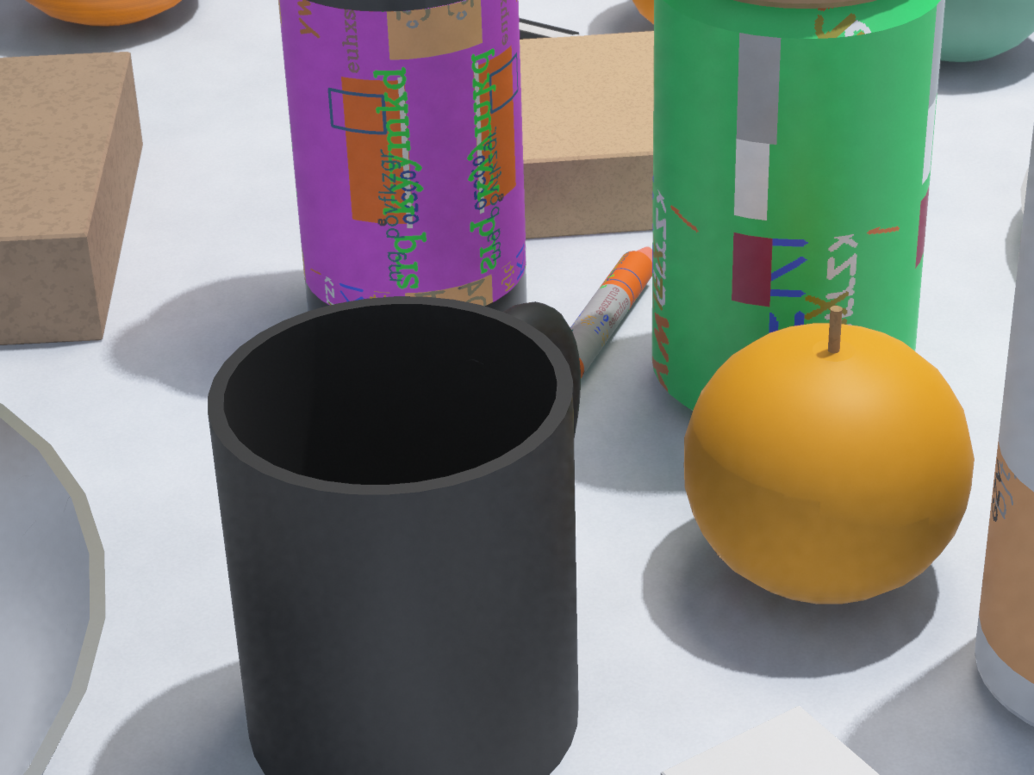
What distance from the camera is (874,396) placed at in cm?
44.3

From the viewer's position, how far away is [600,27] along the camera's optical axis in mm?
743

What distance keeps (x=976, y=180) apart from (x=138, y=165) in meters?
0.25

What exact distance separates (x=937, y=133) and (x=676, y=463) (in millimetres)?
198

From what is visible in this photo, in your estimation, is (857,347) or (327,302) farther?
(327,302)

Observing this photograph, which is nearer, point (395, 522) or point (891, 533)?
point (395, 522)

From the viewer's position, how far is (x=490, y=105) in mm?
529

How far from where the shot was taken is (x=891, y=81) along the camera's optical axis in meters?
0.48

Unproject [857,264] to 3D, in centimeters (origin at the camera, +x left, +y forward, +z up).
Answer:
(-7.9, 49.8, 2.8)

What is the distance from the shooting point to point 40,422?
0.54m

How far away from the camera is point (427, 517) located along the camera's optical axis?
37.9 cm

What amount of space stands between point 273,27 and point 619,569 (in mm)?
331

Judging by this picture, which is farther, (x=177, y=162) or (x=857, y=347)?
(x=177, y=162)

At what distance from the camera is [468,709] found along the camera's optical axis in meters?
0.41

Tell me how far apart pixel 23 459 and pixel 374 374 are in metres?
0.08

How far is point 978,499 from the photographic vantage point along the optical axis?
1.656 ft

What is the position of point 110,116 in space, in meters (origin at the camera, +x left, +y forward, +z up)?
(0.117, 0.618, 0.078)

